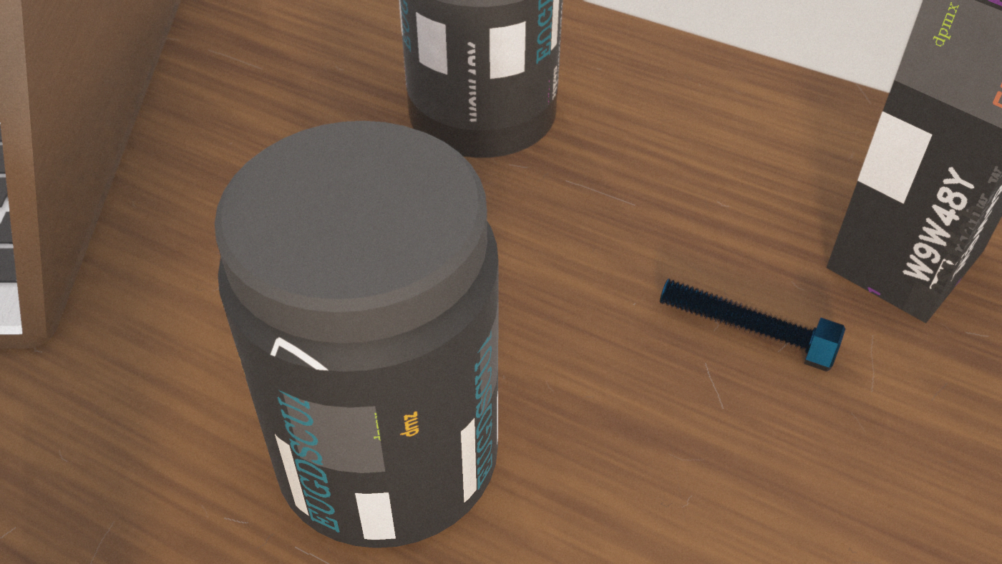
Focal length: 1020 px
**Okay, how far behind pixel (422,197) does pixel (899,31) sit (inches)?**
Just about 61.3 in.

**Please estimate how far the bolt near (718,309) lies from the jar near (366,326). (Unit: inches)**
6.5 in or so.

**Between the jar near (366,326) and the bolt near (718,309), which is at greater depth?**
The bolt.

**Okay, pixel (902,293) versus pixel (278,112): which one's closer to the camera?**
Should be pixel (902,293).

**How much farther from the viewer is pixel (887,67) than pixel (638,208) (inches)?**
Just about 52.2 in.

**Give me the range from the camera to pixel (110,199). (Unit: inches)**
16.0 in or so.

